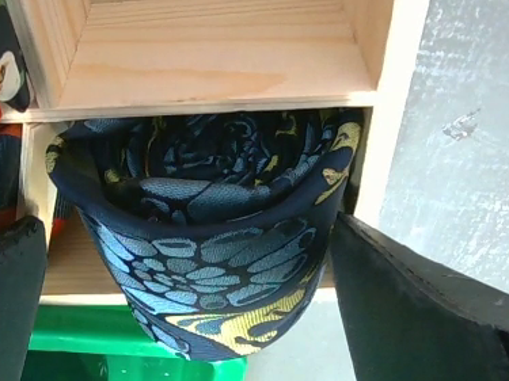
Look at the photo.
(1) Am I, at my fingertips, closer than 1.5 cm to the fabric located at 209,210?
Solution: No.
